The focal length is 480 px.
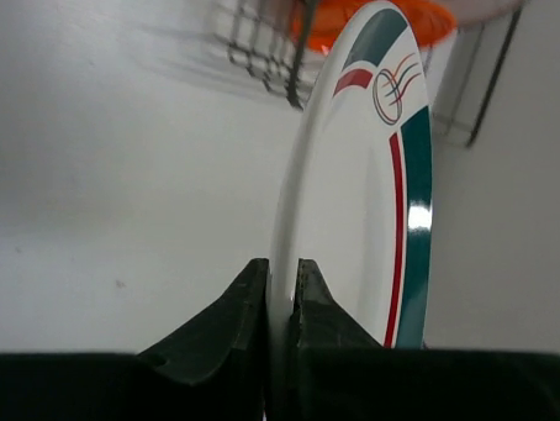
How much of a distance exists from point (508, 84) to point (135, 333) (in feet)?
2.28

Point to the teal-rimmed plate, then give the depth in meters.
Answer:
(374, 204), 0.222 meters

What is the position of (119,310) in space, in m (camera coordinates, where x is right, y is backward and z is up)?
(-0.144, -0.434, -0.089)

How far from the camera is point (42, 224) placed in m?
0.35

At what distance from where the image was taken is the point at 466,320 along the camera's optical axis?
839mm

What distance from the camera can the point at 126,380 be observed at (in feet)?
0.13

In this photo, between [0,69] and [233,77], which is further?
[233,77]

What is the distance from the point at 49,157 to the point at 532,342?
75.8cm

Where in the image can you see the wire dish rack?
[263,31]

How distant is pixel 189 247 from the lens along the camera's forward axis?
47.2 cm

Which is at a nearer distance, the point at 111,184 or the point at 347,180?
the point at 347,180

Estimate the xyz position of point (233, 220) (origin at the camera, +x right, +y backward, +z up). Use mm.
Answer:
(-48, -507, -10)

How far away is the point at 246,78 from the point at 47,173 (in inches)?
7.66

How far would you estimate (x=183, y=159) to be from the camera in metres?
0.43

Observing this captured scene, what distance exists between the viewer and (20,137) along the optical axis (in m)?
0.32

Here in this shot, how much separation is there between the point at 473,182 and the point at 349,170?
0.70 m

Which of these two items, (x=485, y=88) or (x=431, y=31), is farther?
(x=485, y=88)

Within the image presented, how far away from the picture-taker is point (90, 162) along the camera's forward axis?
0.36 meters

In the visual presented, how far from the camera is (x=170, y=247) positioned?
1.490ft
